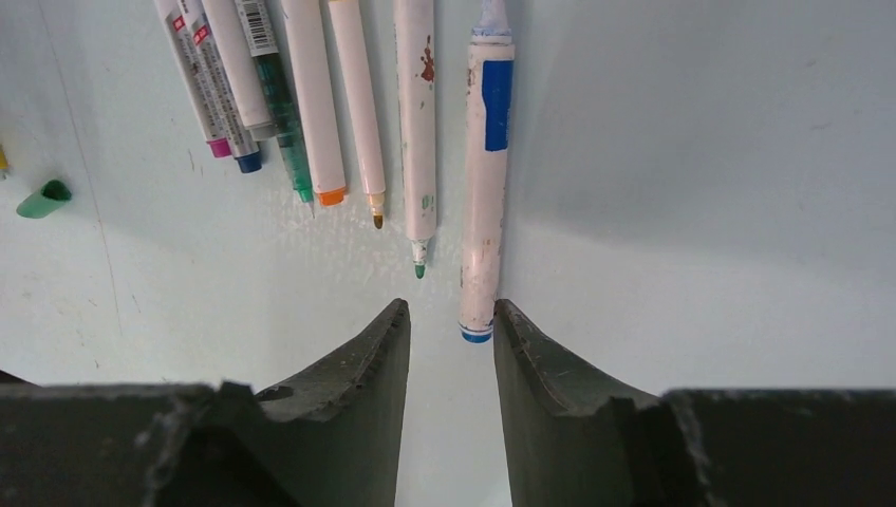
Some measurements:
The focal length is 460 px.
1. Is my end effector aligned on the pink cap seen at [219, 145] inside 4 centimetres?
no
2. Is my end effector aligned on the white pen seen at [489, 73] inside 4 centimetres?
no
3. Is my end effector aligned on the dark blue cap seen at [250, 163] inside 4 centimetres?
no
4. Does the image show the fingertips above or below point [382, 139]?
The fingertips appear below point [382, 139] in the image.
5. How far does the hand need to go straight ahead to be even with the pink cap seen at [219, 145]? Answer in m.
Looks like 0.073 metres.
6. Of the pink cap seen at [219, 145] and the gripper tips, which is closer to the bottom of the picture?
The gripper tips are nearer the bottom of the picture than the pink cap seen at [219, 145].
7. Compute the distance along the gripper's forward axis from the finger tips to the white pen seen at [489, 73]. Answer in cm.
5.1 centimetres ahead.
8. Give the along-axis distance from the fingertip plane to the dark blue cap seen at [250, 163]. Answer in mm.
The dark blue cap seen at [250, 163]: 68 millimetres.
